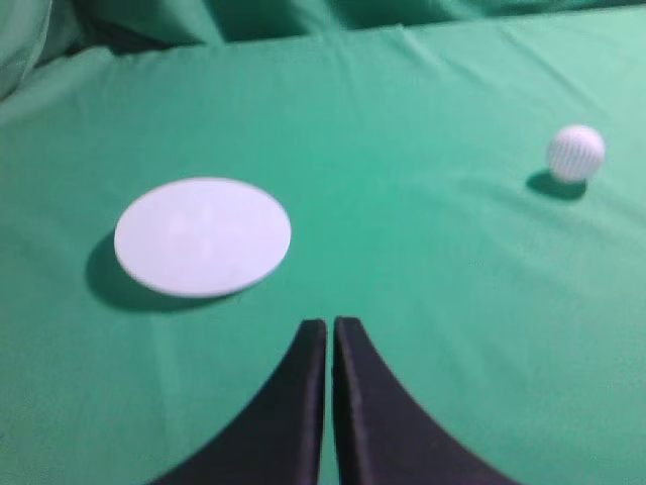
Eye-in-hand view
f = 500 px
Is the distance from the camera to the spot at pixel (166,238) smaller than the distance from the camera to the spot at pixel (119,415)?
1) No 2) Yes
1
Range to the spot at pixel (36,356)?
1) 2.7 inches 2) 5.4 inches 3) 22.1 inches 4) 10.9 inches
4
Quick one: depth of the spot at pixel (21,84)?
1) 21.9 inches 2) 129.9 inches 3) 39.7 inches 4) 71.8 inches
1
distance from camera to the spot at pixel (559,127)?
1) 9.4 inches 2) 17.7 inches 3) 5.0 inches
2
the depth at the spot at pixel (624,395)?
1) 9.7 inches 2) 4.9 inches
1
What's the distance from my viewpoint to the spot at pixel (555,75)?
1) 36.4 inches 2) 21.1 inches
2
